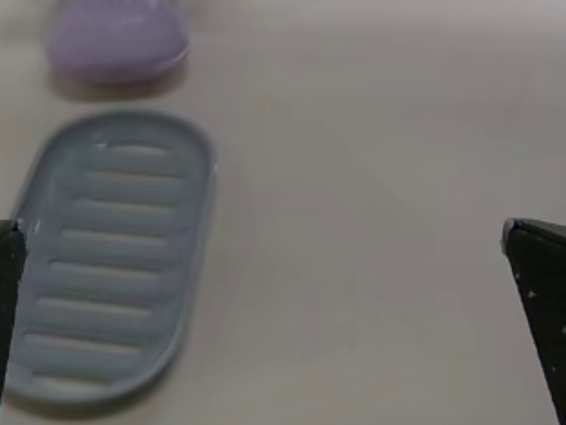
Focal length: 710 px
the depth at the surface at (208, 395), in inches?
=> 6.6 in
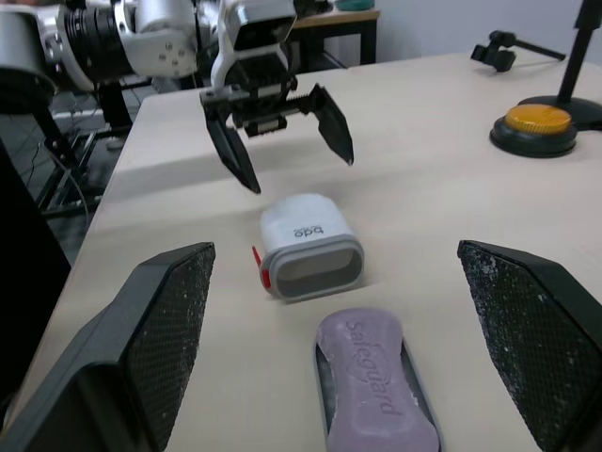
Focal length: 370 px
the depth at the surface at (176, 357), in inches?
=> 2.9 in
